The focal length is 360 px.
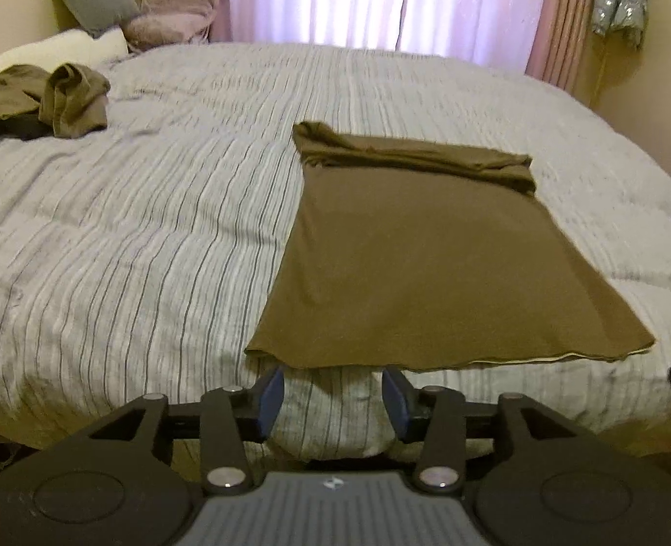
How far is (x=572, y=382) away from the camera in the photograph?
0.26 metres

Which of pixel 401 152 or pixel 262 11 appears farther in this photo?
pixel 262 11

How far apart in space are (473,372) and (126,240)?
1.159 ft

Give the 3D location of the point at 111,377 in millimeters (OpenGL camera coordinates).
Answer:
(-182, -84, -246)

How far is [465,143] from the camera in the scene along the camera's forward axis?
635 mm

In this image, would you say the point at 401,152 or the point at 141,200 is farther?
the point at 401,152

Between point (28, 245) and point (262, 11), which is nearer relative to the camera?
point (28, 245)

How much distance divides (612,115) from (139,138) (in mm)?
2632

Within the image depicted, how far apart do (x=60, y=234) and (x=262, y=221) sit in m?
0.26

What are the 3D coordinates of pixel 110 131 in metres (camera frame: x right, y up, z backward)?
(-0.408, 0.260, -0.533)

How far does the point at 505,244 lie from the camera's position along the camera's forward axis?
14.88 inches

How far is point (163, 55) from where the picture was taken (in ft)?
3.57

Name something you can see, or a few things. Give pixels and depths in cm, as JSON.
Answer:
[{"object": "olive-brown garment", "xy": [418, 260], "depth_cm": 34.0}, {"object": "crumpled olive garment", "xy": [63, 100], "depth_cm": 45.3}]

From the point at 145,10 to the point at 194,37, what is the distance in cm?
41.2

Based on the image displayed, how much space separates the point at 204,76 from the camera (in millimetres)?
860

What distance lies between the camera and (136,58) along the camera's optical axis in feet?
3.53

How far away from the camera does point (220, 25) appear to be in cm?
160.7

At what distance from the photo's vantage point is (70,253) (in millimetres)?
314
